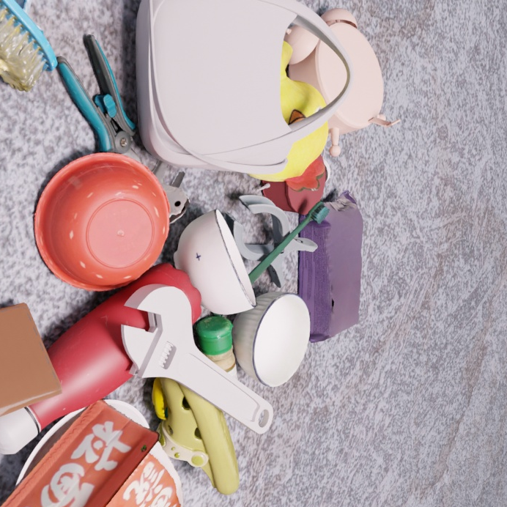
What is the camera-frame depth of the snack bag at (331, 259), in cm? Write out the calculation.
Opposite edges: (334, 198), (331, 336)
Actual size parallel to the image plane ≈ 19.5 cm
Size in pixels = √((334 - 331)² + (336 - 198)²) = 138 px
Focal length ≈ 670 px
Distance = focal length · actual size / size in pixels = 670 · 19.5 / 138 = 94.7 cm
